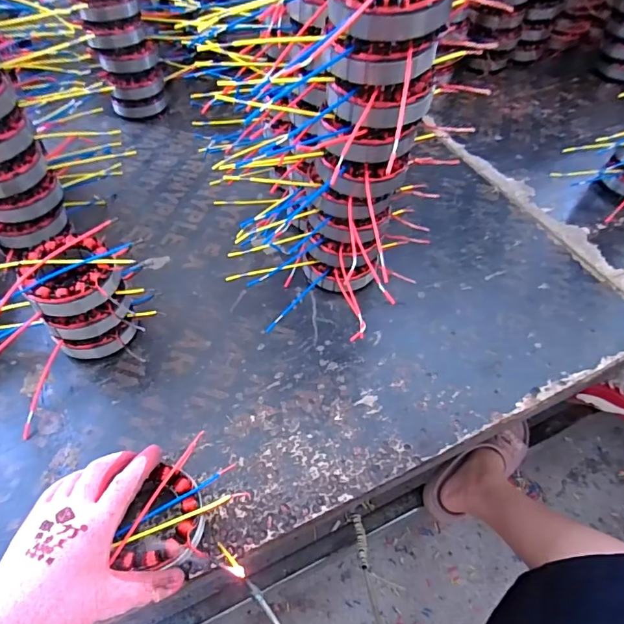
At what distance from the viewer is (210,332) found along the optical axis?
493 millimetres

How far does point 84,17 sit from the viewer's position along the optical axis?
0.657m

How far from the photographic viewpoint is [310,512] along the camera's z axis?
1.220ft

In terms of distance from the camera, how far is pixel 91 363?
17.76 inches

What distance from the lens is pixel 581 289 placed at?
0.556m

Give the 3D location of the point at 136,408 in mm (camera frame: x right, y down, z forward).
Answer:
(-175, 98, 428)

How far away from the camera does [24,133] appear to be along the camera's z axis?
456 millimetres

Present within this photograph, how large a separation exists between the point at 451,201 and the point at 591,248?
7.11 inches

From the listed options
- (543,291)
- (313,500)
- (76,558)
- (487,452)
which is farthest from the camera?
(487,452)

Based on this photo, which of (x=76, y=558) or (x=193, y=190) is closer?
(x=76, y=558)

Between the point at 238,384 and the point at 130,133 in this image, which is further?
the point at 130,133

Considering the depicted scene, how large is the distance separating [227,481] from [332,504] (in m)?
0.095

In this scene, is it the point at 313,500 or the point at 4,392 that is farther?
the point at 4,392

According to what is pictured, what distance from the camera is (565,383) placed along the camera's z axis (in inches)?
18.41

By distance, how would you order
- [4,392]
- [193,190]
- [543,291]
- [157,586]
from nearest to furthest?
[157,586] → [4,392] → [543,291] → [193,190]

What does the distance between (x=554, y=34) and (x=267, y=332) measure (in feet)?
2.780

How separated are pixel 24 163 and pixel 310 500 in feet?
1.439

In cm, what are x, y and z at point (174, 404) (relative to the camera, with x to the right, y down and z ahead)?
(-13.8, 9.4, 43.3)

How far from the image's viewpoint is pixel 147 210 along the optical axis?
24.47 inches

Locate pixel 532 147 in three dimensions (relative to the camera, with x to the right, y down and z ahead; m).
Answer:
(0.331, -0.242, 0.744)

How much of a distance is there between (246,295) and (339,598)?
63.5 centimetres

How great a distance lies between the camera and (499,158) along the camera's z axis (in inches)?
28.25

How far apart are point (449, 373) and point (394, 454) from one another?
0.112 meters
